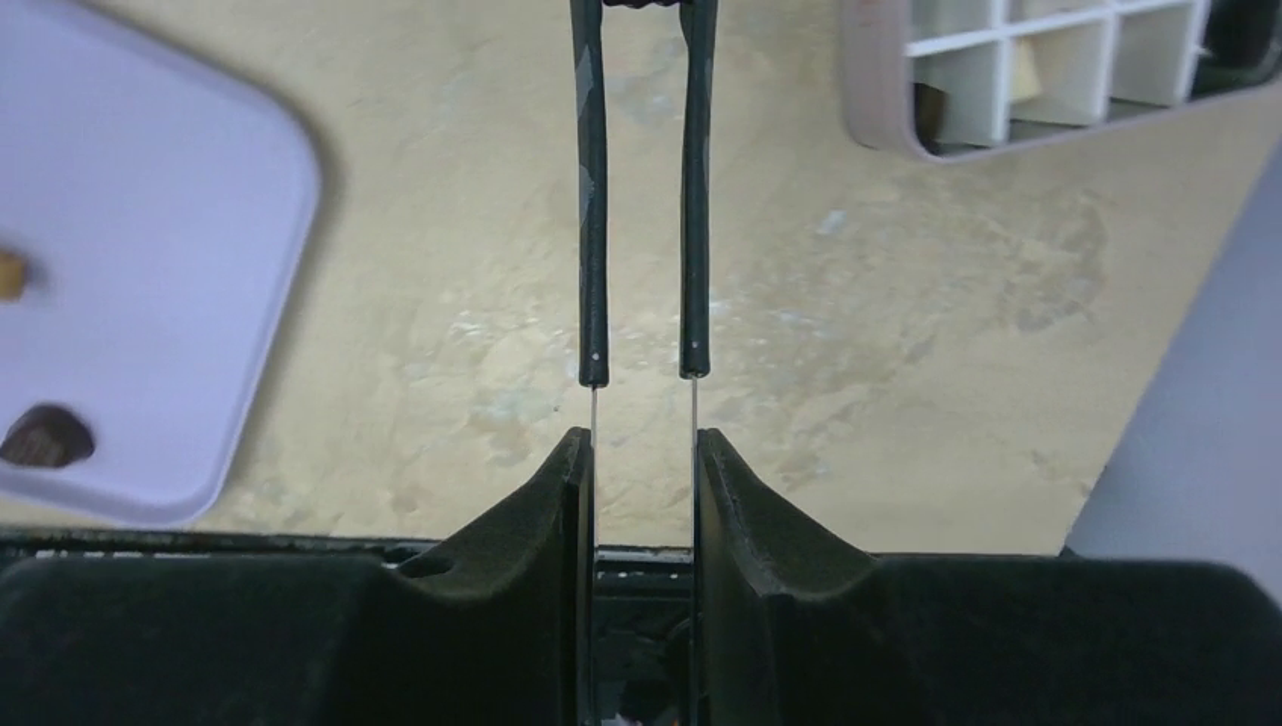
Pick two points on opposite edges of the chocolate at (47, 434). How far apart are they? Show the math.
Physical size ≈ 2.9 cm
Edge pixels: (47, 404), (47, 468)
Apparent size = 468 - 404 = 64 px
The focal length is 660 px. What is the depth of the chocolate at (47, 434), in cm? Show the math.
Distance from the camera = focal length * physical size / apparent size = 660 * 2.9 / 64 = 29.9 cm
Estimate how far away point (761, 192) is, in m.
0.317
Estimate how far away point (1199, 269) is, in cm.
38.4
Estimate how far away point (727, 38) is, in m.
0.284
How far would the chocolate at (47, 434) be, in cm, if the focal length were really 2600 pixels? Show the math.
Distance from the camera = focal length * physical size / apparent size = 2600 * 2.9 / 64 = 117.8 cm
